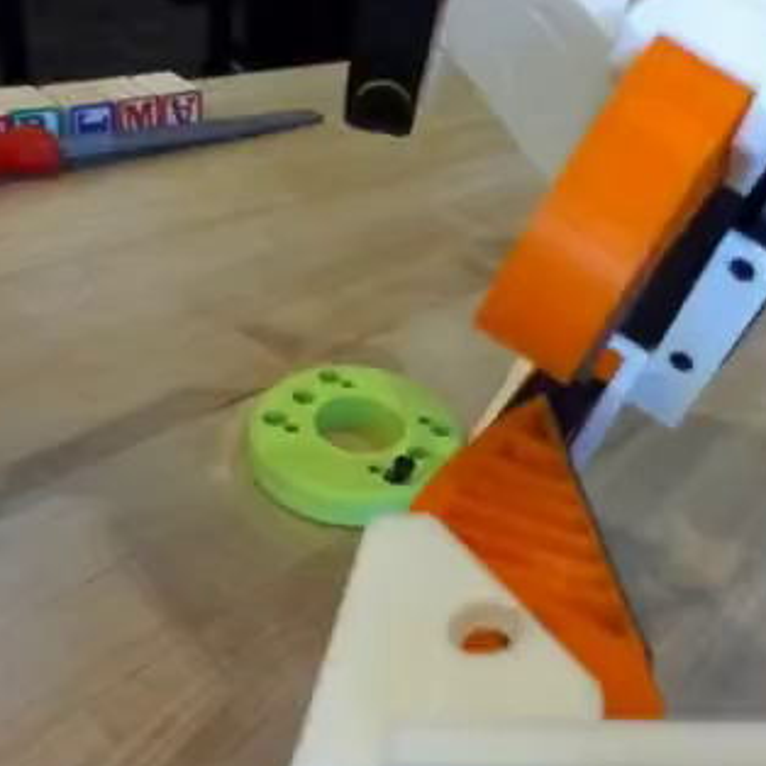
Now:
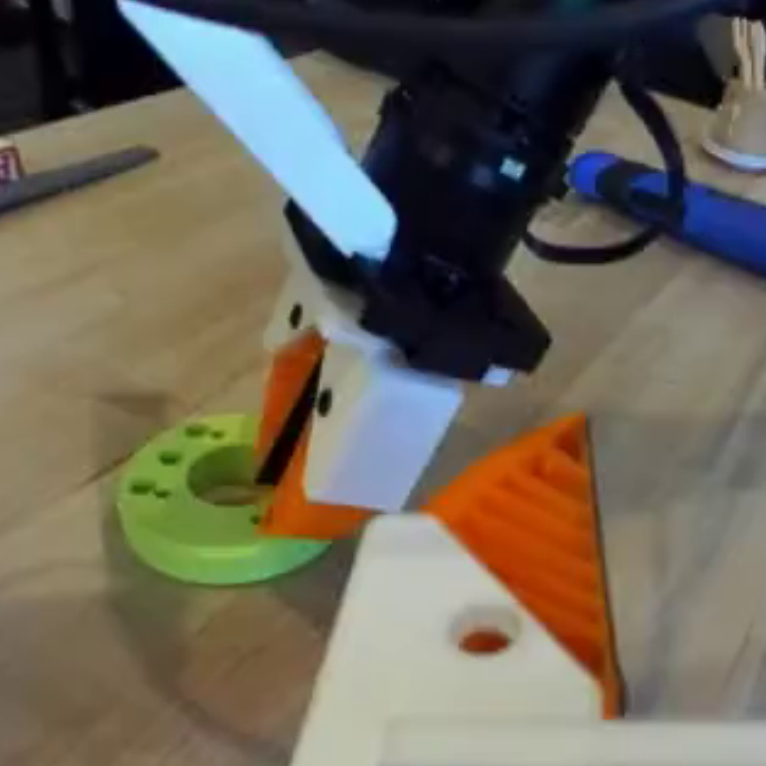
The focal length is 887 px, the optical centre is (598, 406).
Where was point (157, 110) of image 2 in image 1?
[326, 78]
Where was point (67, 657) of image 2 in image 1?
[185, 562]
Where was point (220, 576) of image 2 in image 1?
[332, 515]
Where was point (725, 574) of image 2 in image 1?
out of view
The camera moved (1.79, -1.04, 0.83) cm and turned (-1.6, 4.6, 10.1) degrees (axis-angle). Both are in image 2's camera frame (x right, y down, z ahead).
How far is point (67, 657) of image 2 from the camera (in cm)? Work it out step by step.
Match in image 1: (185, 562)
Lens distortion: small
Corrected for the turn = (185, 562) rotated by (1.6, -4.6, -10.1) degrees = (131, 621)
Parallax in x = 131 - 67 = 64 px
Pixels from centre = 131 - 598 = -467 px
Depth = (focal length × move right - pixels from centre × move ahead) / parallax = (887 × 1.79 - (-467) × 0.83) / 64 = (1587.73 - (-387.61)) / 64 = 1975.34 / 64 = 30.9 cm
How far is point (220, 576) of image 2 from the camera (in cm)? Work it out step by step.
Match in image 1: (332, 515)
Lens distortion: small
Corrected for the turn = (332, 515) rotated by (1.6, -4.6, -10.1) degrees = (276, 545)
Parallax in x = 276 - 220 = 56 px
Pixels from centre = 276 - 598 = -322 px
Depth = (focal length × move right - pixels from centre × move ahead) / parallax = (887 × 1.79 - (-322) × 0.83) / 56 = (1587.73 - (-267.26)) / 56 = 1854.99 / 56 = 33.1 cm
